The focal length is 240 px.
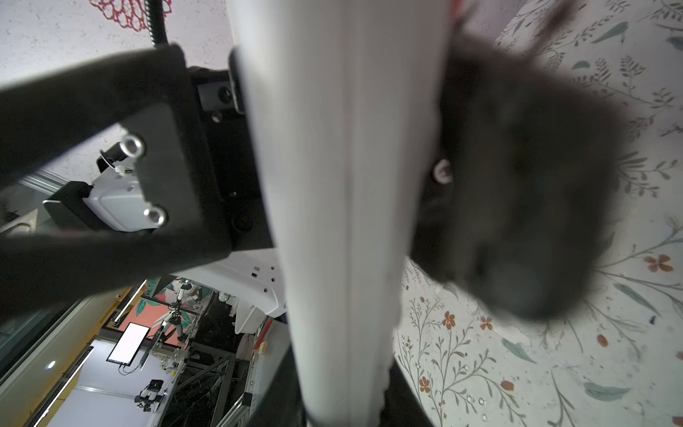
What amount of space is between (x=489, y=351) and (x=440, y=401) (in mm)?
78

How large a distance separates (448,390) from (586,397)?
4.70 inches

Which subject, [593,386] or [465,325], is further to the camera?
[465,325]

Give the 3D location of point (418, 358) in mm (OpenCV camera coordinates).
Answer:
(104, 184, 311)

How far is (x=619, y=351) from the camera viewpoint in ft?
0.587

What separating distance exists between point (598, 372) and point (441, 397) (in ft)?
0.474

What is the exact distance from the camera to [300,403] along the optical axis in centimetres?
6.4

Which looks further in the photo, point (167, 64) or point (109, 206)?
point (109, 206)

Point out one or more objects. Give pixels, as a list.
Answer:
- remote control (344, 185)

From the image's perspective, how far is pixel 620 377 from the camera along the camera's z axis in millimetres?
173

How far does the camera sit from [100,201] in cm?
22.8

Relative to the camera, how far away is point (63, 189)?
0.234 meters

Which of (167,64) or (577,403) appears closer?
(167,64)

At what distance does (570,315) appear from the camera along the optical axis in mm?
210

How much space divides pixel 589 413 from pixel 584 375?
0.023m

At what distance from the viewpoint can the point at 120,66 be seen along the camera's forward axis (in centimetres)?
5.9

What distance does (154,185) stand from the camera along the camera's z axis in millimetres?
77

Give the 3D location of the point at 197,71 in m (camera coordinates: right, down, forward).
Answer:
(-0.058, -0.052, 0.098)
